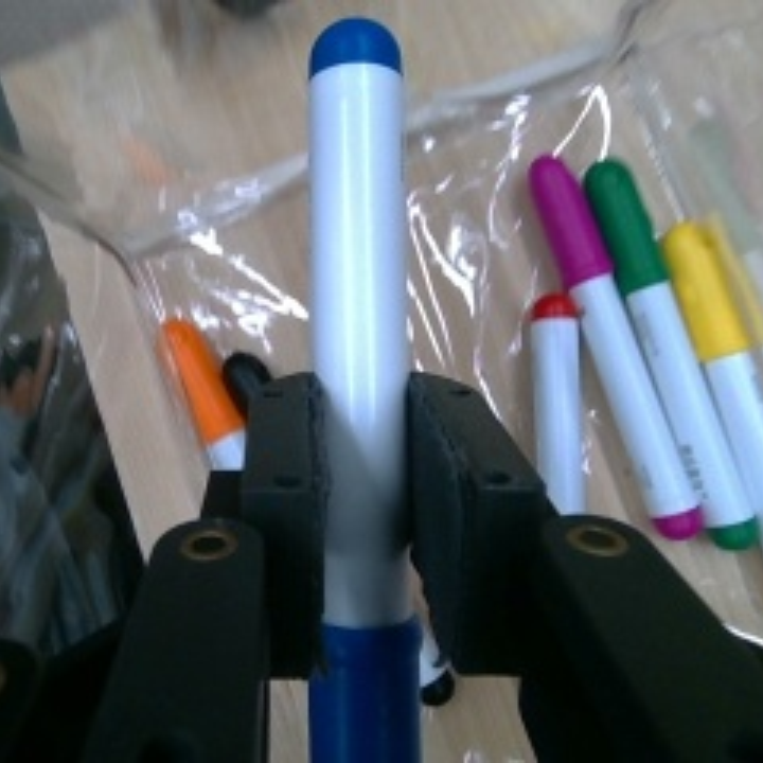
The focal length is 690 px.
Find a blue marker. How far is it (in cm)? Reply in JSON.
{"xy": [364, 685], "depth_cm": 9.9}
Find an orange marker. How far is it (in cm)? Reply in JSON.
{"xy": [220, 421], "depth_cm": 23.7}
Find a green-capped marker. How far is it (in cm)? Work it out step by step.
Position in the image: (608, 182)
Edge pixels: (600, 164), (743, 548)
Apparent size = √((743 - 600)² + (548 - 164)²) = 410 px
True size ≈ 13.2 cm
Distance from the camera = focal length × true size / apparent size = 690 × 13.2 / 410 = 22.2 cm
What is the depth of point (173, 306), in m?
0.257
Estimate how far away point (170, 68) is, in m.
0.267
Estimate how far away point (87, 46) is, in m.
0.271
